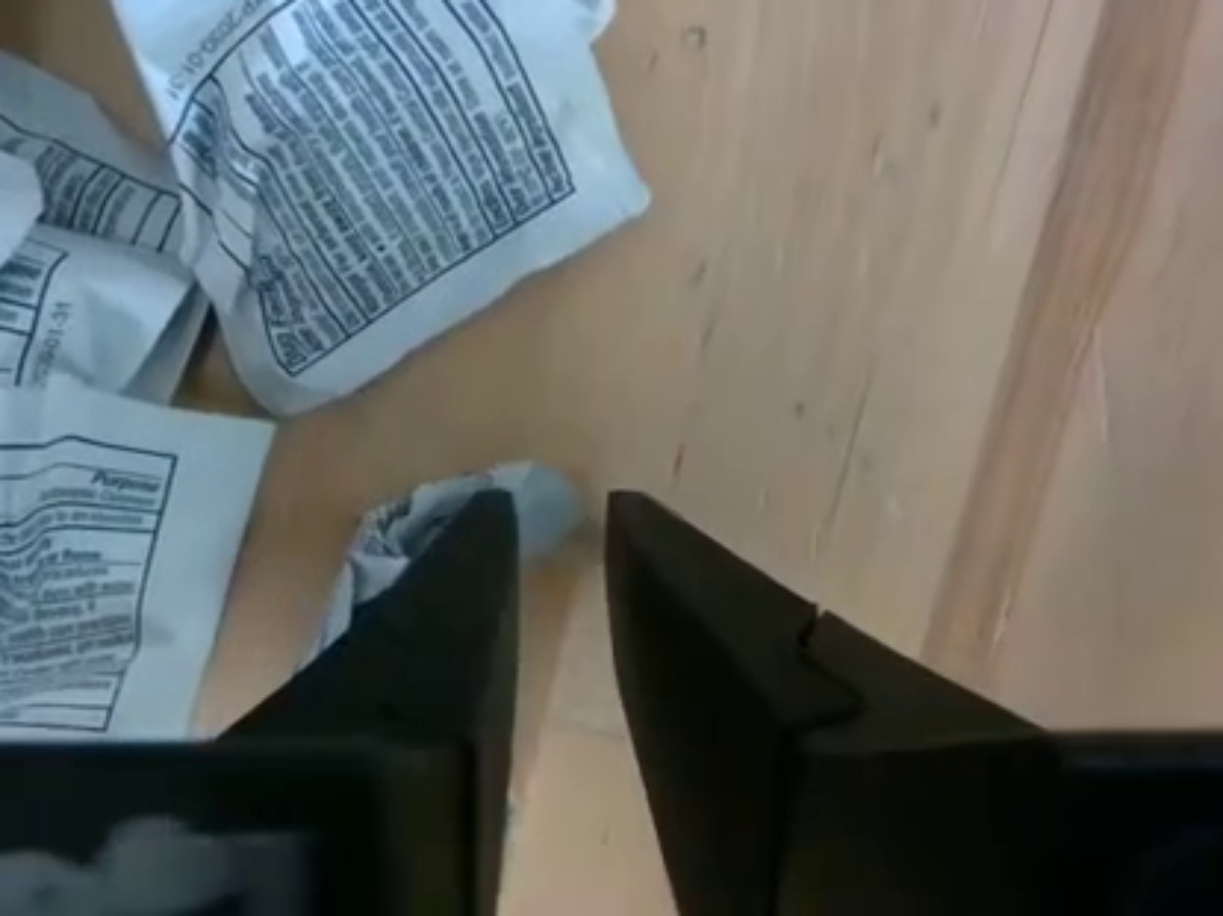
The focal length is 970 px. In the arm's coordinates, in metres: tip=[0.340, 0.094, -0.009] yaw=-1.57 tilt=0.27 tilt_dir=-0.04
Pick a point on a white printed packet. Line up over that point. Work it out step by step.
White printed packet: at (72, 531)
Spot straight below the gripper: (581, 542)
Error right in the image ≈ -0.053 m
Error up in the image ≈ 0.005 m
Image right, in the arm's axes = (cos(yaw), sin(yaw)) = (cos(-1.57), sin(-1.57)) = (0.001, -1.000)
Image up, in the arm's axes = (-sin(yaw), cos(yaw)) = (1.000, 0.001)
Move = error right × image right + error up × image up = -0.053 × (0.001, -1.000) + 0.005 × (1.000, 0.001) = (0.005, 0.053) m
Goal = tip + move = (0.340, 0.094) + (0.005, 0.053) = (0.345, 0.147) m
Length of the move = √(0.005² + 0.053²) = 0.053 m
Already lined up (within 0.02 m)? 0.053 ≥ 0.02, so no
